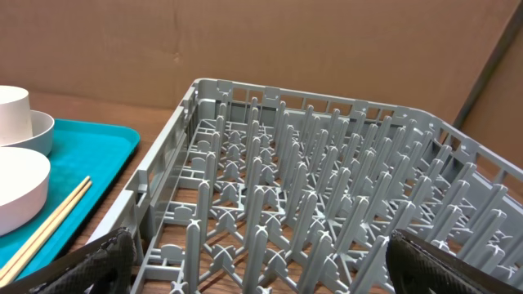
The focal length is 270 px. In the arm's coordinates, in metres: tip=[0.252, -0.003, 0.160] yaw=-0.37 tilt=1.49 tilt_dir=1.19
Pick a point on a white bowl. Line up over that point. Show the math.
White bowl: pixel (24, 163)
Where the gripper would land: below the image
Error right in the image ≈ -0.264 m
Error up in the image ≈ 0.196 m
Image right, in the arm's axes = (cos(yaw), sin(yaw)) = (cos(-0.37), sin(-0.37)) = (0.932, -0.362)
Image up, in the arm's axes = (-sin(yaw), cos(yaw)) = (0.362, 0.932)
Move = error right × image right + error up × image up = -0.264 × (0.932, -0.362) + 0.196 × (0.362, 0.932) = (-0.175, 0.278) m
New position = tip + move = (0.252, -0.003) + (-0.175, 0.278) = (0.077, 0.275) m
Distance to move = √((-0.175)² + 0.278²) = 0.328 m
Lined up before moving (within 0.02 m)? 0.328 ≥ 0.02, so no
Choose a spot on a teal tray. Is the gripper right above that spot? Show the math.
Teal tray: pixel (93, 146)
Where the gripper would land: below the image
Error right in the image ≈ -0.249 m
Error up in the image ≈ 0.308 m
Image right, in the arm's axes = (cos(yaw), sin(yaw)) = (cos(-0.37), sin(-0.37)) = (0.932, -0.362)
Image up, in the arm's axes = (-sin(yaw), cos(yaw)) = (0.362, 0.932)
Move = error right × image right + error up × image up = -0.249 × (0.932, -0.362) + 0.308 × (0.362, 0.932) = (-0.121, 0.377) m
New position = tip + move = (0.252, -0.003) + (-0.121, 0.377) = (0.131, 0.374) m
Distance to move = √((-0.121)² + 0.377²) = 0.396 m
Lined up (within 0.02 m)? 0.396 ≥ 0.02, so no
